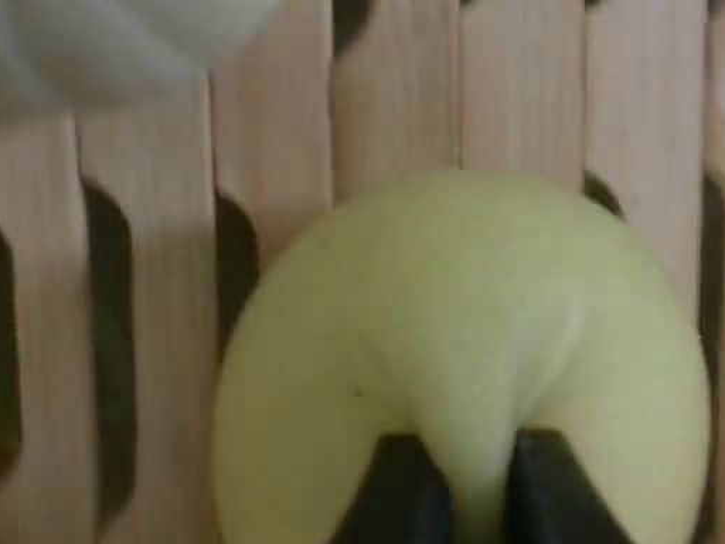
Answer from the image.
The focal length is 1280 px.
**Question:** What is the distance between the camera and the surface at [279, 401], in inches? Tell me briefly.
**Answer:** The distance between the lens and the surface at [279, 401] is 5 inches.

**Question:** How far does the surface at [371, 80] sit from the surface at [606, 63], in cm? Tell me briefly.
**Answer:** Going straight from the surface at [606, 63] to the surface at [371, 80] covers 3 centimetres.

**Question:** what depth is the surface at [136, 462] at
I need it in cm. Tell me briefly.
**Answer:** In this image, the depth of the surface at [136, 462] is roughly 14 centimetres.

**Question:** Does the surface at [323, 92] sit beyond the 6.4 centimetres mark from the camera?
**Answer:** yes

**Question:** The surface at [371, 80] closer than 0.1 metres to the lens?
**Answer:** no

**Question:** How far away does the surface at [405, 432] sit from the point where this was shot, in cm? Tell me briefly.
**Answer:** Along the camera's viewing axis, the surface at [405, 432] is 11 centimetres out.

